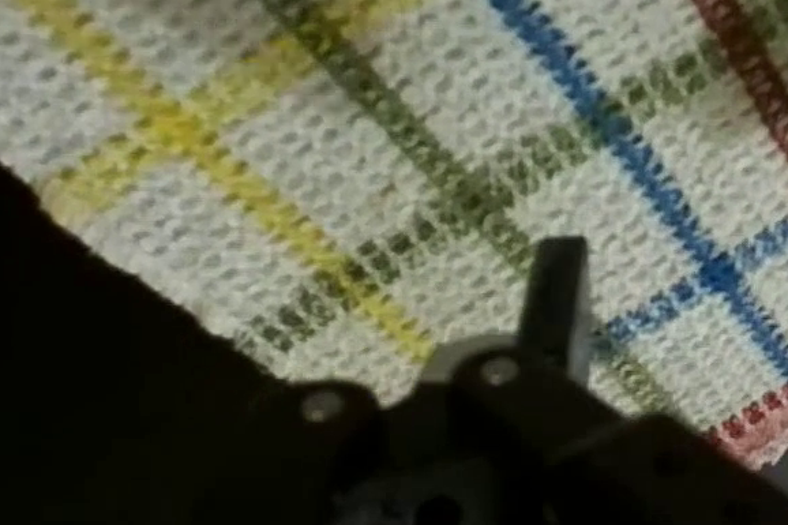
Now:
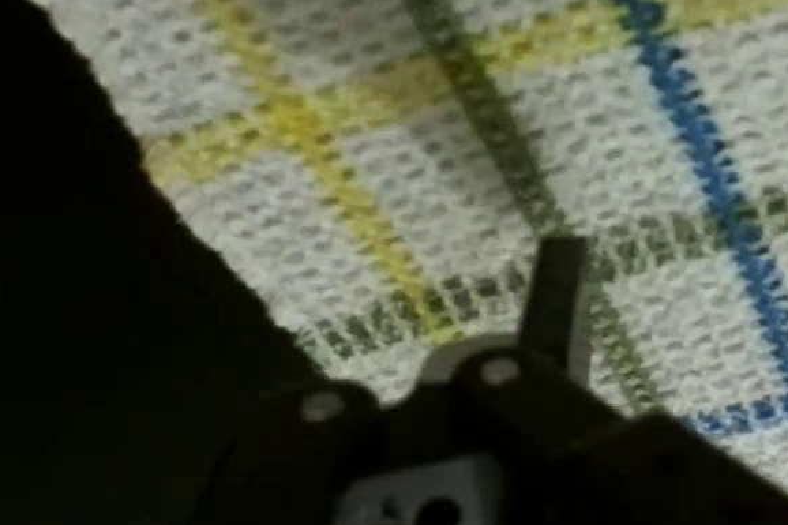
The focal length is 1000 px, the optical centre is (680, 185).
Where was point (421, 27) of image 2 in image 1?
[271, 8]
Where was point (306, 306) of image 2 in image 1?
[234, 307]
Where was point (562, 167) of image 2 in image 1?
[436, 108]
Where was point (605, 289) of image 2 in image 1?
[508, 215]
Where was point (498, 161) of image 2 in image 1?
[376, 118]
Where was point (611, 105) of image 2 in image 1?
[463, 37]
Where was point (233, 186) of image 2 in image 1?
[135, 206]
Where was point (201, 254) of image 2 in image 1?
[121, 285]
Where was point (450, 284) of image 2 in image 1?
[365, 249]
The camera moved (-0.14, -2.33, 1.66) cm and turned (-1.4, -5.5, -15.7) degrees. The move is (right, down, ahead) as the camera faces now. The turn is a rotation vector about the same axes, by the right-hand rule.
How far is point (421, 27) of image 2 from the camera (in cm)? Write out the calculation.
Same point in image 1: (271, 8)
Lens distortion: small
With the camera's turn undone = (271, 8) rotated by (1.4, 5.5, 15.7) degrees = (440, -100)
Parallax in y = -100 - 27 = -127 px
Pixels from centre = -100 - 185 = -285 px
Depth = (focal length * move down - pixels from centre * move ahead) / parallax = (1000 * (-2.33) - (-285) * 1.66) / (-127) = (-2330 - (-473.1)) / (-127) = -1856.9 / (-127) = 14.6 cm
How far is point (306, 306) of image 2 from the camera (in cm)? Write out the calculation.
Same point in image 1: (234, 307)
Lens distortion: small
With the camera's turn undone = (234, 307) rotated by (1.4, 5.5, 15.7) degrees = (332, 171)
Parallax in y = 171 - 306 = -135 px
Pixels from centre = 171 - 185 = -14 px
Depth = (focal length * move down - pixels from centre * move ahead) / parallax = (1000 * (-2.33) - (-14) * 1.66) / (-135) = (-2330 - (-23.24)) / (-135) = -2306.76 / (-135) = 17.1 cm
